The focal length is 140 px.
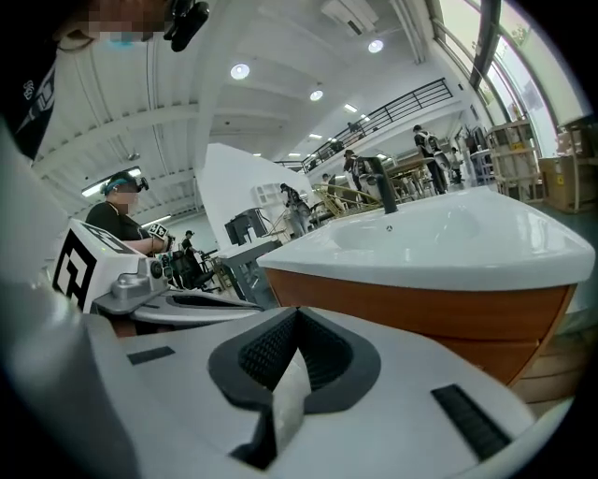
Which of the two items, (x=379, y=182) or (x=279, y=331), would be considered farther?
(x=379, y=182)

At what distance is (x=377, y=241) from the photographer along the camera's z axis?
380 mm

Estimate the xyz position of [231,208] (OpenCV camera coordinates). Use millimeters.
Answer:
(-1673, -795, 3332)

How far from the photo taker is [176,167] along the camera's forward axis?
2360mm

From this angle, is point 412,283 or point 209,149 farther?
point 209,149

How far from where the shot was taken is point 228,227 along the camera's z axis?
2.982 m

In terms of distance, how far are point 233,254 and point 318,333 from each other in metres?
1.019

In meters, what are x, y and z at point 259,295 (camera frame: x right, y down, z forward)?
(-0.321, 0.466, 1.118)

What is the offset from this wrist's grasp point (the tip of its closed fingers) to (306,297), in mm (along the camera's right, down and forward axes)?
(27, 69, 180)

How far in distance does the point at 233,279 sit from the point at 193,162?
269.1cm

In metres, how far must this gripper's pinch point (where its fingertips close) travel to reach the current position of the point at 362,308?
0.131

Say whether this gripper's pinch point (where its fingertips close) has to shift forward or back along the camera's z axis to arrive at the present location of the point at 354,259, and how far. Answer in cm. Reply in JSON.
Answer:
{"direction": "forward", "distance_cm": 7.4}

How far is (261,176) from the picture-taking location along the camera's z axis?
4.125 metres

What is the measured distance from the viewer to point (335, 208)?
111.6 centimetres

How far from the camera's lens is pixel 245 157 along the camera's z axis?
387.1cm

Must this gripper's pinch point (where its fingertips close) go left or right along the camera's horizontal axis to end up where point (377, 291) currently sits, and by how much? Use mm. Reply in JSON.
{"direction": "right", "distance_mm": 103}

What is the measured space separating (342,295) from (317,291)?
0.058 metres

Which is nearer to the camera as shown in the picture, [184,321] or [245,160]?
[184,321]

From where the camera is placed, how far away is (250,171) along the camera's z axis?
3.912 meters

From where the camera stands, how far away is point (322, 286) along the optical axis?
9.09 inches

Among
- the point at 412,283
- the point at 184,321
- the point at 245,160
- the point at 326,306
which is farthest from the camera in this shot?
the point at 245,160

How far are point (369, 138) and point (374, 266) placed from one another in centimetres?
628.6

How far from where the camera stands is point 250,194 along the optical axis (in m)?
3.802

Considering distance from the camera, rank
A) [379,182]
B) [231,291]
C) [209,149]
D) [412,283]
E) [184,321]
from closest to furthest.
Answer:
[184,321]
[412,283]
[379,182]
[231,291]
[209,149]

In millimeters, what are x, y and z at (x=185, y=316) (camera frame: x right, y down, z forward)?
(-81, 56, 79)

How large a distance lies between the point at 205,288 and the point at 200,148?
2724 millimetres

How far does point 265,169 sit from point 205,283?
3762 mm
